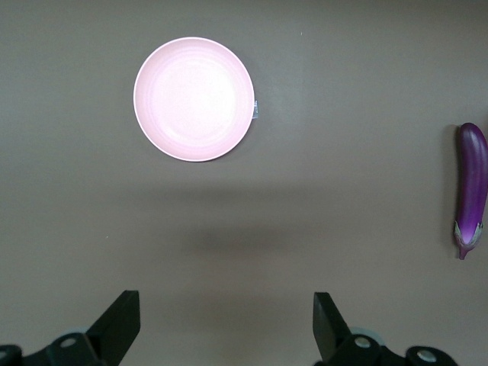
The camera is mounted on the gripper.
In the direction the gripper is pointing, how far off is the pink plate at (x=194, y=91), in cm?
about 35.2 cm
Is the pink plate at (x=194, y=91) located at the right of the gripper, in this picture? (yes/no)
no
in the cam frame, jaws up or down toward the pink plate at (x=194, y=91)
up
